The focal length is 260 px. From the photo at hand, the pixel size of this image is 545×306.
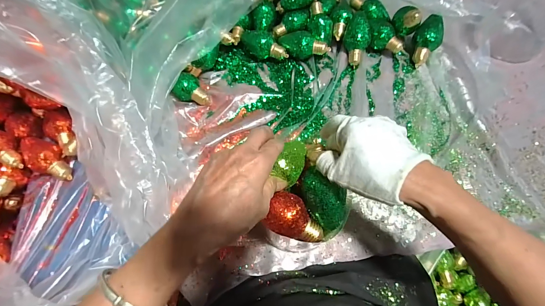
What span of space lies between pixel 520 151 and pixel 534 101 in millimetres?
121

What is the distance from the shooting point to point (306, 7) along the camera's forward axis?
21.24 inches

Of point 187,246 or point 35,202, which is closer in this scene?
point 187,246

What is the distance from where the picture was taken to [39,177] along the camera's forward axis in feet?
1.549

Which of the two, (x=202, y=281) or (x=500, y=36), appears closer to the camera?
(x=202, y=281)

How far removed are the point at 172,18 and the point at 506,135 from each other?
0.613 meters

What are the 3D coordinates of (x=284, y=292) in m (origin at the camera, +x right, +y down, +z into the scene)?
(0.016, 0.187, 0.354)

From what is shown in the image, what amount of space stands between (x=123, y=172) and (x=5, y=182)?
252mm

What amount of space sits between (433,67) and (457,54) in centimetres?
4.8

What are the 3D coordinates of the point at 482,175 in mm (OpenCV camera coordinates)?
(345, 36, 433)

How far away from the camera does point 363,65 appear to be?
0.530 metres

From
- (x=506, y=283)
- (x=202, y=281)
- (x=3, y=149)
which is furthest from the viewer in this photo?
(x=3, y=149)

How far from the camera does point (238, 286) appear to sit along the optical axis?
15.61 inches

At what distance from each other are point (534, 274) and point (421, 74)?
0.418 m

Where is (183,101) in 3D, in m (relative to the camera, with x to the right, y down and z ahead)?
(-0.169, -0.098, 0.498)

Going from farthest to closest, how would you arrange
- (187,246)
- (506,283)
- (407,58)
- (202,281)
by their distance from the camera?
(407,58)
(202,281)
(506,283)
(187,246)

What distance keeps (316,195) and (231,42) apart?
391mm

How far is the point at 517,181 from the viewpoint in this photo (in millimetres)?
424

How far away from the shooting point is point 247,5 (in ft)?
1.604

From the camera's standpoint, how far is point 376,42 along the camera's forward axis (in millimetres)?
533

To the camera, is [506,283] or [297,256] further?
[297,256]

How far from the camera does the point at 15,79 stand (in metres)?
0.292

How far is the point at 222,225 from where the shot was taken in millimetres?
199
